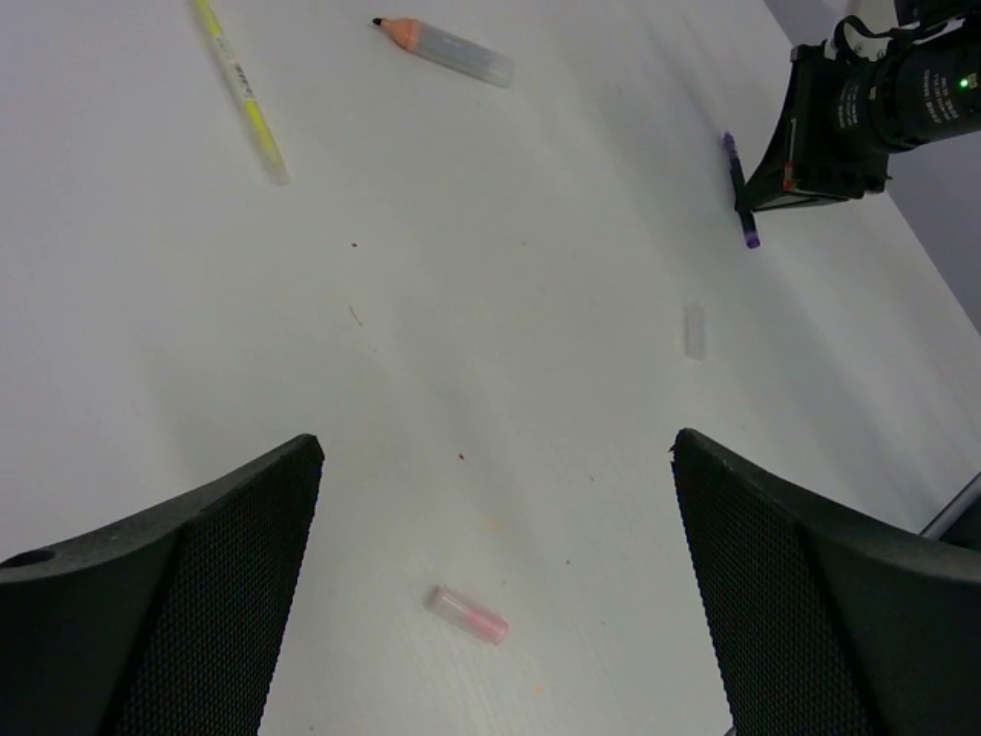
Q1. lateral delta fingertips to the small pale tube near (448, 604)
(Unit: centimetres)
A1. left 2.4

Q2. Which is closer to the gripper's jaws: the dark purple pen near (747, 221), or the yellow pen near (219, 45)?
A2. yellow pen

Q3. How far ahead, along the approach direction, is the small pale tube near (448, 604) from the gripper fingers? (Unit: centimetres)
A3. 2.0

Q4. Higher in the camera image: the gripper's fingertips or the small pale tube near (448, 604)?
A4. the gripper's fingertips

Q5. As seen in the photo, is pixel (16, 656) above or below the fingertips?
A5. below

